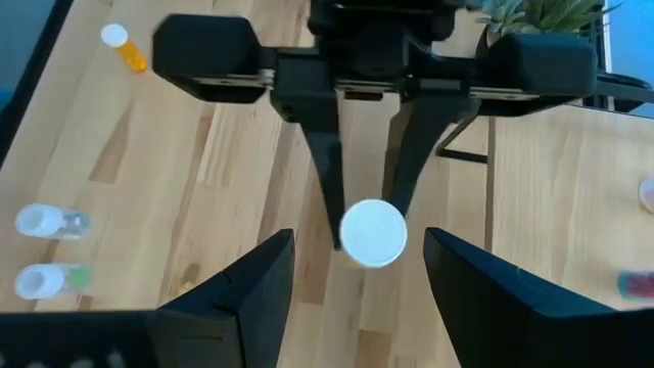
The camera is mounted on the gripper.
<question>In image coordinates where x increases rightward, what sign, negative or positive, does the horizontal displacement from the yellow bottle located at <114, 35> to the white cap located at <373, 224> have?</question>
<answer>positive</answer>
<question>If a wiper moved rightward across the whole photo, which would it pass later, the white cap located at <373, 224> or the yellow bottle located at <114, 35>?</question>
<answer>the white cap</answer>
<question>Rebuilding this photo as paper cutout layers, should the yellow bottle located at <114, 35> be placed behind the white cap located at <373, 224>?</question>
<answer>yes</answer>
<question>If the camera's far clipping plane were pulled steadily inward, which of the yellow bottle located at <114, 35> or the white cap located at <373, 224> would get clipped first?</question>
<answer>the yellow bottle</answer>
